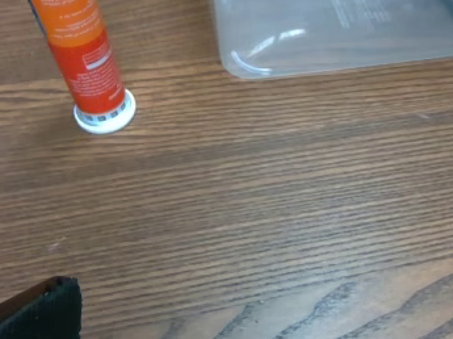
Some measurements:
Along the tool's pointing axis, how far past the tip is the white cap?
5.9 in

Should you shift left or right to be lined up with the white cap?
Left

